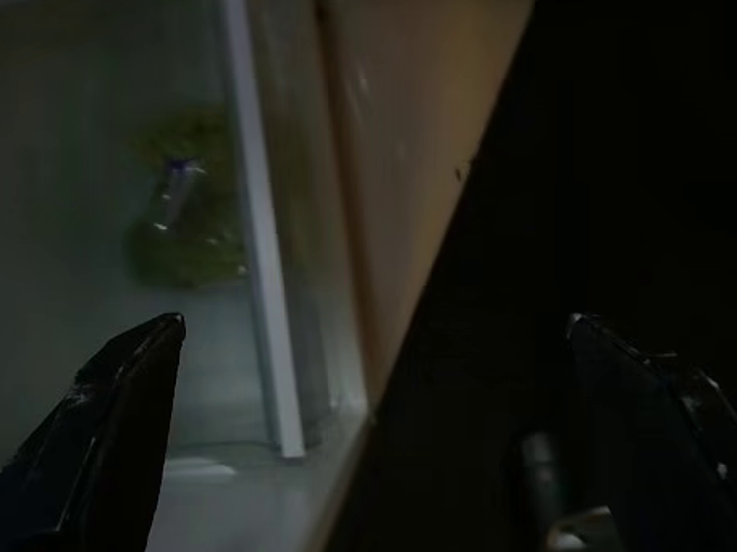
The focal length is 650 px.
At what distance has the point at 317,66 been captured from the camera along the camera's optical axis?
64.5 centimetres

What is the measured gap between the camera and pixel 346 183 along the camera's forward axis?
65.5 cm

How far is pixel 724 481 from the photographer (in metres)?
0.072

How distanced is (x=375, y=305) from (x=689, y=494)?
56.6cm

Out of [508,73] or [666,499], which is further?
[508,73]

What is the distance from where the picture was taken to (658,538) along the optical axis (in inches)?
3.29

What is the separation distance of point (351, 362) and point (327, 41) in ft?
1.094

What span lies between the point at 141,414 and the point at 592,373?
0.231 ft

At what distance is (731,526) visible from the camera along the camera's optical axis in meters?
0.069

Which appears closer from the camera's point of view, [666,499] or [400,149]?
[666,499]

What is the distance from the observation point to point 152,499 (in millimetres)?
91

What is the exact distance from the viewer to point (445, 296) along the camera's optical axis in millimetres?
633

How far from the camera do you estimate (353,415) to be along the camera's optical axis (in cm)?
58.4

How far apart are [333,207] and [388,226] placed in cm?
6.0

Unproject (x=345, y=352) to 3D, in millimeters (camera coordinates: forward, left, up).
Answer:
(602, 22, -72)

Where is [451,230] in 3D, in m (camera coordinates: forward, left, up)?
(0.642, -0.082, 0.045)

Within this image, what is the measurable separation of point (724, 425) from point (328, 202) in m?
0.552

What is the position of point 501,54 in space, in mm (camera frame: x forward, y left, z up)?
(647, -133, 221)

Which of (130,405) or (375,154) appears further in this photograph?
(375,154)

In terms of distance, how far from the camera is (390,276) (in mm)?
643

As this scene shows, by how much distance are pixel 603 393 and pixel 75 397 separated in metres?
0.077
